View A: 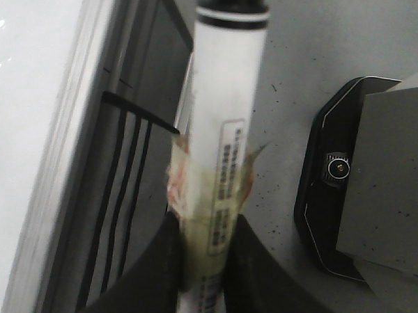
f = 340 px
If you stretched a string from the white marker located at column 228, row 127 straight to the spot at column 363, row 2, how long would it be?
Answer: around 1.15 m
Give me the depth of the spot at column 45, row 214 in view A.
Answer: around 0.23 m
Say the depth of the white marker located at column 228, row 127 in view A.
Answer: around 0.08 m
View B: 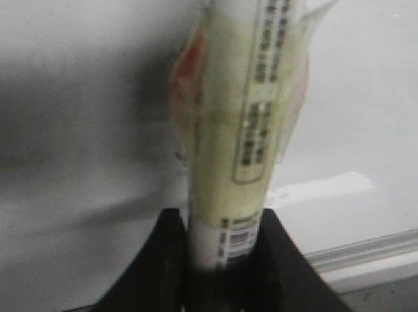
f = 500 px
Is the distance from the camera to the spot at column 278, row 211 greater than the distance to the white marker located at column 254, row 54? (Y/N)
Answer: Y
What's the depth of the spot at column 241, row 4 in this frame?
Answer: around 0.07 m
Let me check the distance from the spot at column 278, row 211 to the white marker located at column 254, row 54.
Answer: around 0.09 m
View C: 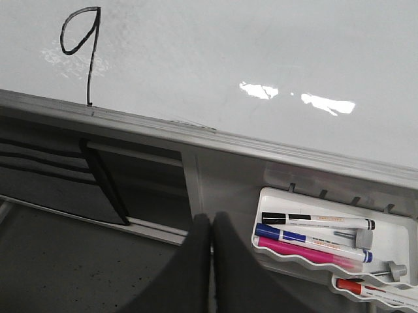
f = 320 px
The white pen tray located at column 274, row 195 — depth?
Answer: around 0.43 m
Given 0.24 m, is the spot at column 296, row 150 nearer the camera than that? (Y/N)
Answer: N
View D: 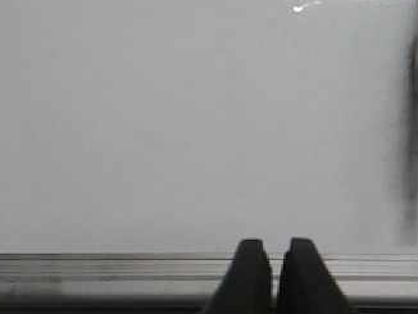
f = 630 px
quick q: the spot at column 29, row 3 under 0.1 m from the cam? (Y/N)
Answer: N
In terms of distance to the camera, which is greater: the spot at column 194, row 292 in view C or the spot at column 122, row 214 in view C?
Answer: the spot at column 122, row 214 in view C
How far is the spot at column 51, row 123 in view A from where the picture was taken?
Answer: around 0.23 m
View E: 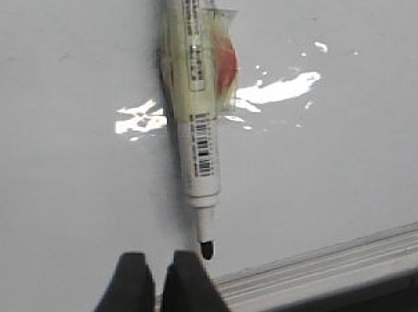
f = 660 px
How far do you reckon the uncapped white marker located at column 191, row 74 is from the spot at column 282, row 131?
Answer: around 0.05 m
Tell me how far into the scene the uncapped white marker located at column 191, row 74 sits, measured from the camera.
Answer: around 0.24 m
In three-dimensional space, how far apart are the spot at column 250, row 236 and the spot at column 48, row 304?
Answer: around 0.09 m
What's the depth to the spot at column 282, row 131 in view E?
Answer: around 0.28 m
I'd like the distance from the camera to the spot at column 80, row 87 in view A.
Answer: around 0.23 m
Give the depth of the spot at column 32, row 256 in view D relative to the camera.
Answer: around 0.28 m
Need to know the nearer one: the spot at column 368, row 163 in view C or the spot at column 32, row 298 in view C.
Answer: the spot at column 368, row 163 in view C
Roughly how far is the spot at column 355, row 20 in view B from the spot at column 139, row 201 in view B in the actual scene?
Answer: around 0.08 m
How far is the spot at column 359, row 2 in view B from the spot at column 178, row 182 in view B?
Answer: around 0.07 m
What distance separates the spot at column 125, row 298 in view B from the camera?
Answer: around 0.08 m
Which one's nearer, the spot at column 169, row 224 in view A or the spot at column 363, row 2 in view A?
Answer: the spot at column 169, row 224 in view A
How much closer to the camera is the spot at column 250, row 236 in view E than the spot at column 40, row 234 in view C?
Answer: 0.90 m
